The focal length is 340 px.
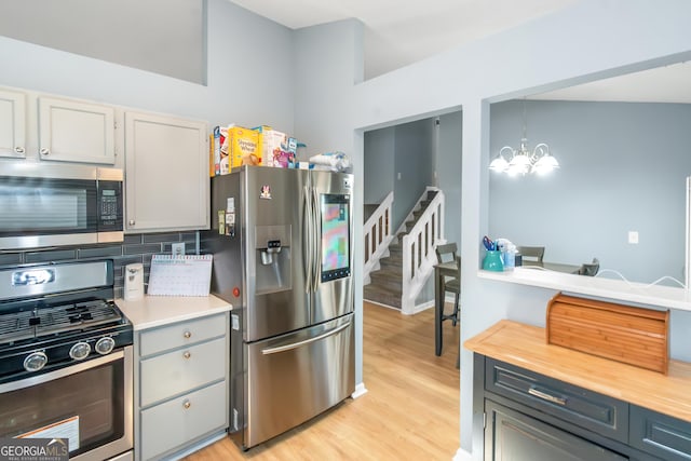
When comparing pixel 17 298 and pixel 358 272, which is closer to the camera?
pixel 17 298

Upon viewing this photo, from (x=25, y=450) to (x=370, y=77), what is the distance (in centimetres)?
415

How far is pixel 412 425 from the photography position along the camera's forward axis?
2391 millimetres

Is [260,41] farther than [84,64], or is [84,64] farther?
[260,41]

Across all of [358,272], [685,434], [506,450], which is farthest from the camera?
[358,272]

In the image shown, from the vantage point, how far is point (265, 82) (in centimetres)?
300

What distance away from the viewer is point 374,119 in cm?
255

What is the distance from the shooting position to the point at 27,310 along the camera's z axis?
193cm

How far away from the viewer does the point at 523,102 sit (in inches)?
176

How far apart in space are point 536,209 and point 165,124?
4.37 m

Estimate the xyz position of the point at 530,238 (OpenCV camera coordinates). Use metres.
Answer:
(2.50, 0.10, 4.55)

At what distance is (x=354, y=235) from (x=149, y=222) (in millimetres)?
1451

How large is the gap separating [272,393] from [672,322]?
211 centimetres

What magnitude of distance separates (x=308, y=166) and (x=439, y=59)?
1113 millimetres

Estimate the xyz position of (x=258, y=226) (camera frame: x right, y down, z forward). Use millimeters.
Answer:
(-533, -26, 2064)

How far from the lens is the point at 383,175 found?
20.3ft

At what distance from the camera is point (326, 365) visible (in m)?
2.45

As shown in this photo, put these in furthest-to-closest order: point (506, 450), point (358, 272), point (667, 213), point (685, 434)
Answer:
point (667, 213)
point (358, 272)
point (506, 450)
point (685, 434)

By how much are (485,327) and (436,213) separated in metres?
3.42

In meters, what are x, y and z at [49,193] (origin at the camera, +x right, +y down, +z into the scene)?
(-1.51, -0.19, 1.72)

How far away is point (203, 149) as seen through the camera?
7.66 ft

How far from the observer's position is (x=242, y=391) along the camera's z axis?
2.11 metres

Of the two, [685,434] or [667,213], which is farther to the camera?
[667,213]
